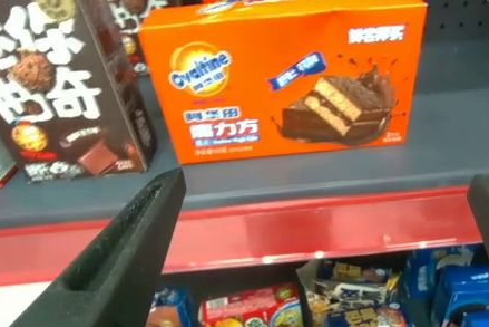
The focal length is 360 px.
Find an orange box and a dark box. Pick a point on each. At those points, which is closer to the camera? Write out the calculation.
Orange box: at (283, 76), depth ~ 23.8 cm
Dark box: at (33, 51), depth ~ 21.4 cm
Depths: 21.4 < 23.8
Closer: dark box
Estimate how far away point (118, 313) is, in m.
0.079
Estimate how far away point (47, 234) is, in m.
0.234
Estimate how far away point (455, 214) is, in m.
0.243
